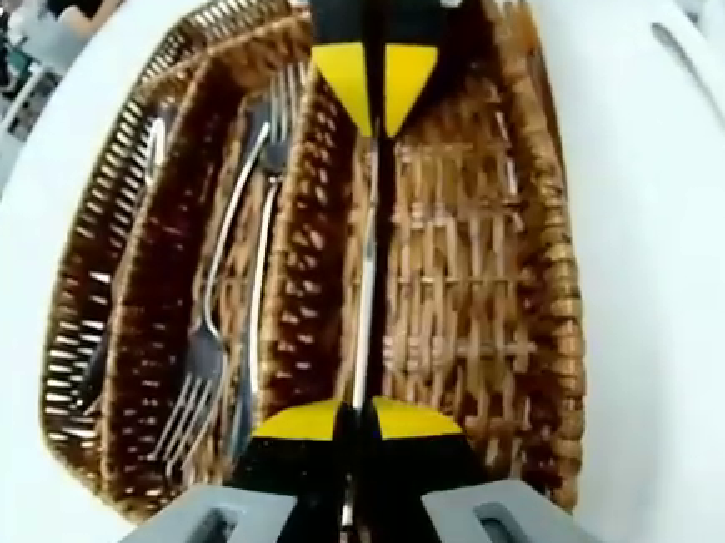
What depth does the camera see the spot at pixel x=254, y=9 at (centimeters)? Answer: 22.3 cm, roughly.
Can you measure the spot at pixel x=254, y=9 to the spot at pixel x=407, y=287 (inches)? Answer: 10.3 in
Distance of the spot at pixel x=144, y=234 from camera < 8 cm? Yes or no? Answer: No
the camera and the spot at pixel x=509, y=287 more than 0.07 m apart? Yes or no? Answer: Yes
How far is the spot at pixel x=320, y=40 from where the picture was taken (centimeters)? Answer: 11.5 cm, roughly.
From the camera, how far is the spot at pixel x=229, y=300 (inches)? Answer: Approximately 6.3 in.
